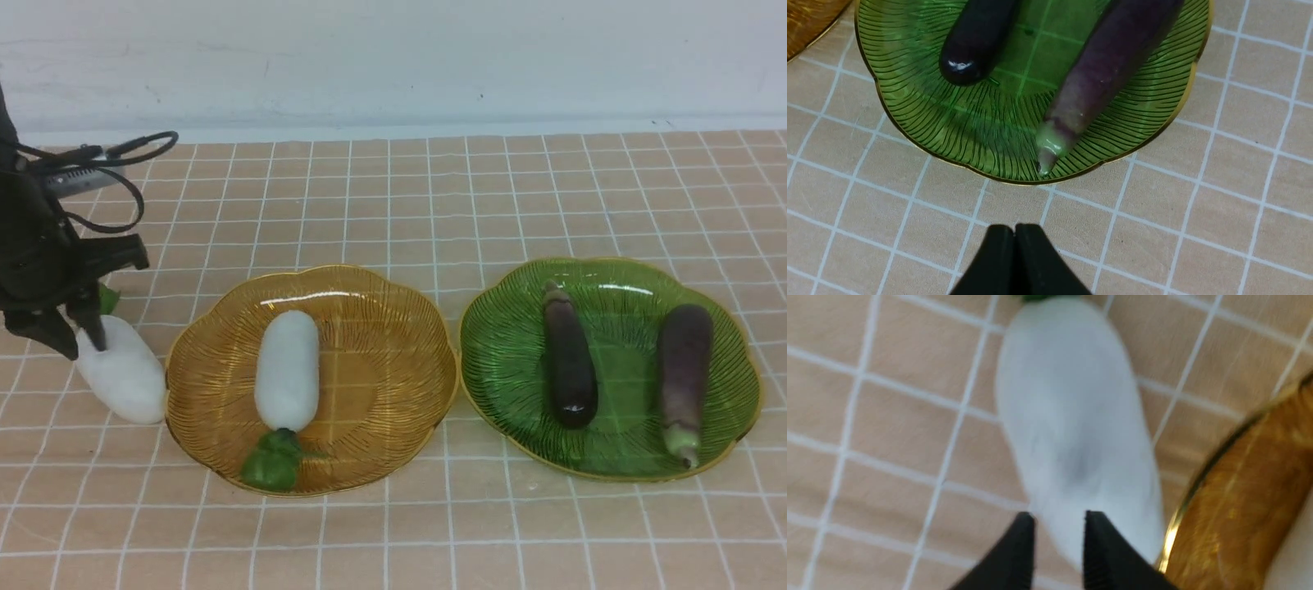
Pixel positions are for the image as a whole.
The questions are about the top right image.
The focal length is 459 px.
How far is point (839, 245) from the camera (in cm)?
35.3
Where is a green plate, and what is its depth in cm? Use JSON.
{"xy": [917, 77], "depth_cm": 36.3}
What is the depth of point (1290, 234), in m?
0.331
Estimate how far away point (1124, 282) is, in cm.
33.3
